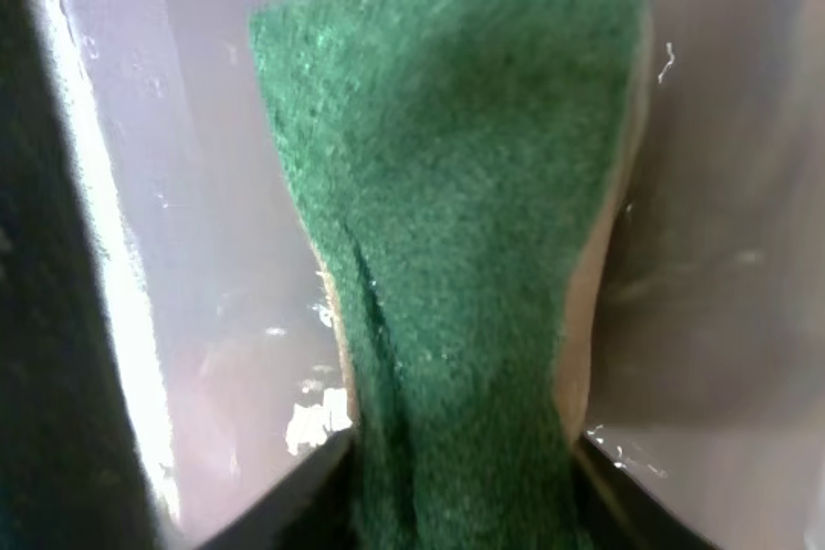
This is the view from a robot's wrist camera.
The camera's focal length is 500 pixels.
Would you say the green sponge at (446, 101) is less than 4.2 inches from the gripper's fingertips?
Yes.
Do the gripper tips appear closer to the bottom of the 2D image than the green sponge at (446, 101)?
Yes.
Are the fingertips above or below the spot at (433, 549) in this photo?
Above.
